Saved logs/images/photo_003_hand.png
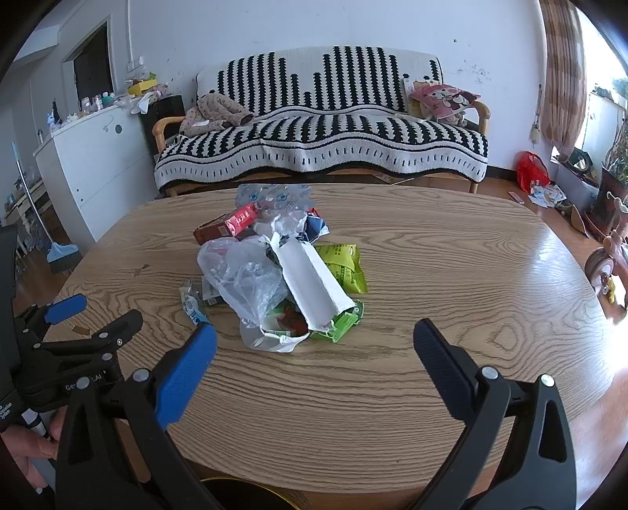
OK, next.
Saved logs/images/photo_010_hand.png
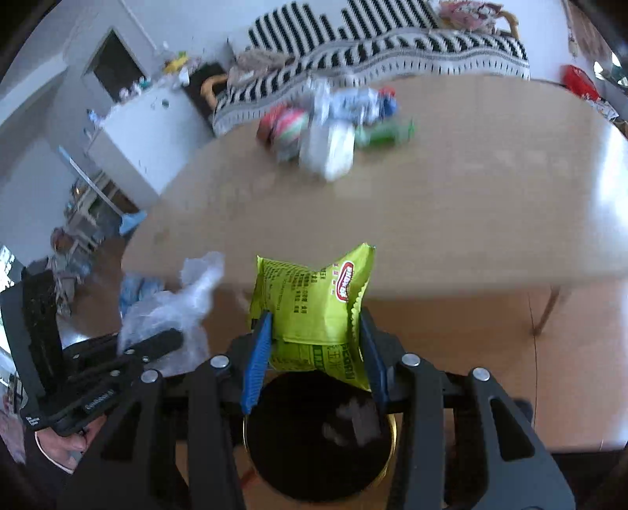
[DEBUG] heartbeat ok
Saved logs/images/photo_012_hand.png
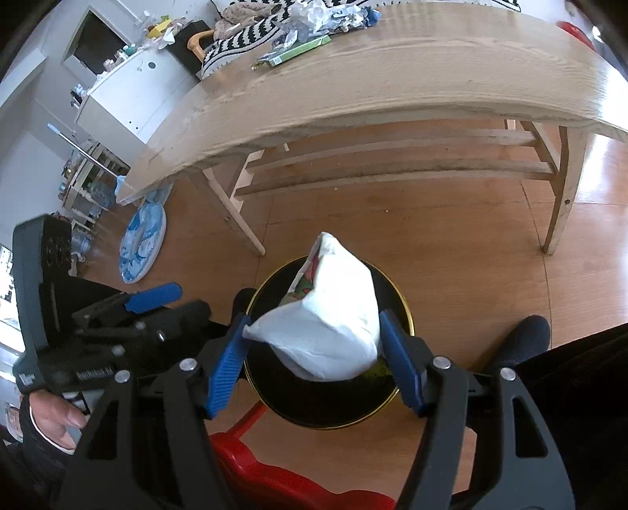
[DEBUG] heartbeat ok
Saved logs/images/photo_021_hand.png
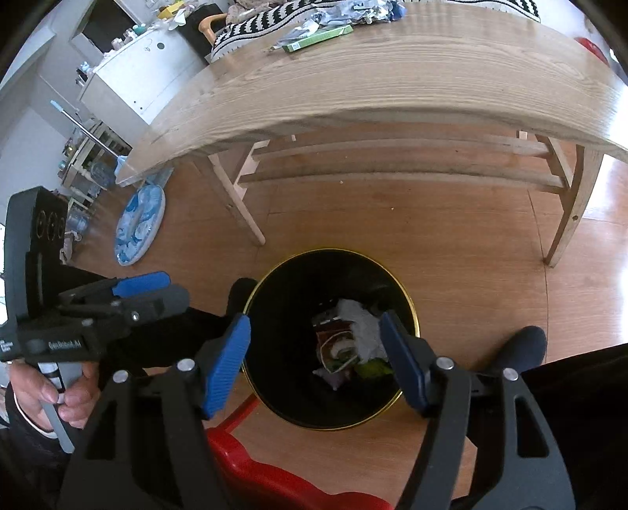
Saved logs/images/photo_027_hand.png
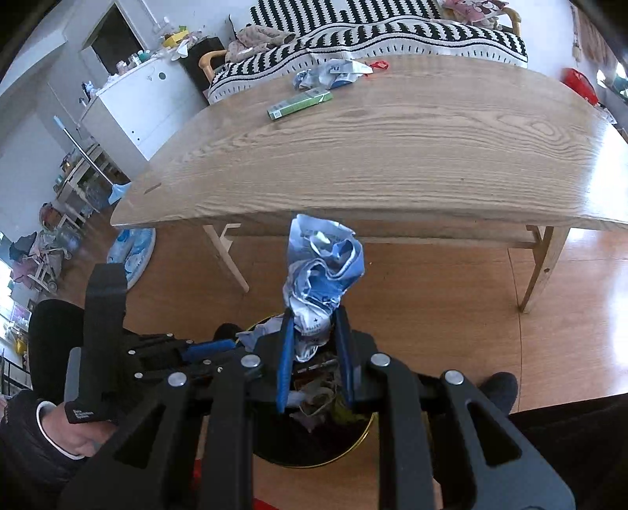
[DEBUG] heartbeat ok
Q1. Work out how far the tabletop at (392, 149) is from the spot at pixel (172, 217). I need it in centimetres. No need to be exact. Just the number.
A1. 28

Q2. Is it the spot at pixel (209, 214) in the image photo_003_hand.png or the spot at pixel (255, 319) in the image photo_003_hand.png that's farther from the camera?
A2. spot at pixel (209, 214) in the image photo_003_hand.png

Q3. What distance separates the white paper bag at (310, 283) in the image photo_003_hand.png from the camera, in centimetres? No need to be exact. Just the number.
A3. 23

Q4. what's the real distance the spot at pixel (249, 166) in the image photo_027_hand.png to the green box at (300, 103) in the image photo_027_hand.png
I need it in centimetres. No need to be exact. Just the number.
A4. 14

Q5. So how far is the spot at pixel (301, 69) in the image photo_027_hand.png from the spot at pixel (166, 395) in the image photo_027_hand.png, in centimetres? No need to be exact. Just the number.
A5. 119

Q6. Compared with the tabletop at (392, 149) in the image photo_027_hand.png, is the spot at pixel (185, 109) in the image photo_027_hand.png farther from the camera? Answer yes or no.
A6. yes

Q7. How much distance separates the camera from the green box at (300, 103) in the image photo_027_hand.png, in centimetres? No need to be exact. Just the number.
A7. 31

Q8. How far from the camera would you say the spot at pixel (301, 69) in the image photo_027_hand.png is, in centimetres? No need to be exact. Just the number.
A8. 85

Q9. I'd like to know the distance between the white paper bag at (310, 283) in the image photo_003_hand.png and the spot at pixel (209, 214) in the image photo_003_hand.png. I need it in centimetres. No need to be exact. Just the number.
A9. 35

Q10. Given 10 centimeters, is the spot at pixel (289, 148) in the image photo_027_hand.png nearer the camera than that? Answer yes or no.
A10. no

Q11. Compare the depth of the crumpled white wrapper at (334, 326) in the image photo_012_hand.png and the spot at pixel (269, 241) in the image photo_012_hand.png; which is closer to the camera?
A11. crumpled white wrapper at (334, 326) in the image photo_012_hand.png

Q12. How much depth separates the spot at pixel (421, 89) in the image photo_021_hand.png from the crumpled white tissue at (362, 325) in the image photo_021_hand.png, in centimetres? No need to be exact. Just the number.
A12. 29

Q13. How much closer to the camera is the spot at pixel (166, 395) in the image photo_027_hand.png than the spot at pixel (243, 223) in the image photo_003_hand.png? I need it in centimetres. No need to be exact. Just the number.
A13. 23

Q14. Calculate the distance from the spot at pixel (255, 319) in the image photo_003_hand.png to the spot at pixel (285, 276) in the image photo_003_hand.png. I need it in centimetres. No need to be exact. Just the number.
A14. 5

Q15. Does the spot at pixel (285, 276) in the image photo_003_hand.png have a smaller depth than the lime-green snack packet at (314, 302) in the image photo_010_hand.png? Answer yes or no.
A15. no

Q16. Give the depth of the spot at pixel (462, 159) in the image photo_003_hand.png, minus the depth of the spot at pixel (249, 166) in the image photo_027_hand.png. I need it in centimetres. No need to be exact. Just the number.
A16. 59

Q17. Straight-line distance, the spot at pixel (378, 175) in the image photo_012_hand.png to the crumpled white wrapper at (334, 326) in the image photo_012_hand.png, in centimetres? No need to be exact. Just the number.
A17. 36

